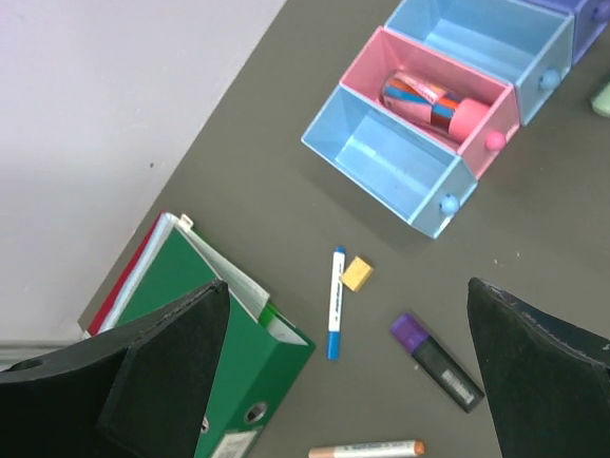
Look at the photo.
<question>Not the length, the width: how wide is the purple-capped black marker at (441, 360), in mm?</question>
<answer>around 26 millimetres</answer>
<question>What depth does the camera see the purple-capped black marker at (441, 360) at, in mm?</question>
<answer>around 386 millimetres</answer>
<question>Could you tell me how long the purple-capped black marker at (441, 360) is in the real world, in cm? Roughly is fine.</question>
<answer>around 11 centimetres</answer>
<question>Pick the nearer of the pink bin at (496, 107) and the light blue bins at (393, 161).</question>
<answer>the pink bin</answer>
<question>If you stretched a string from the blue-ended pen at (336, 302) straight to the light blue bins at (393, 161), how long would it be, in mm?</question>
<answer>around 170 millimetres</answer>
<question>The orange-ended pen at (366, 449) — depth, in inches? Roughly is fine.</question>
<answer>around 16 inches</answer>
